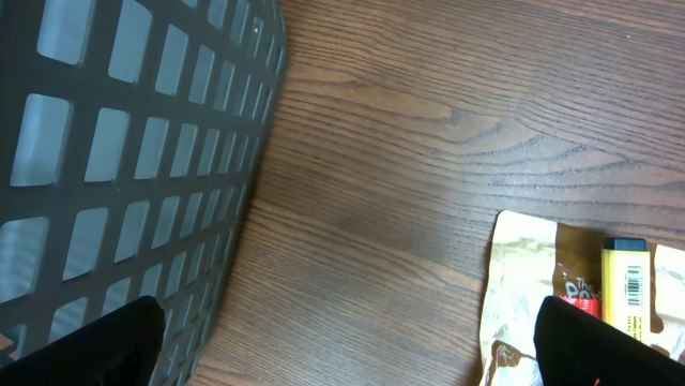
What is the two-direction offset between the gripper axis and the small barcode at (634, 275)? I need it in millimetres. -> Shift 186 mm right and 71 mm down.
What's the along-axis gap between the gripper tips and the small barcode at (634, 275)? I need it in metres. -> Still 0.105 m.
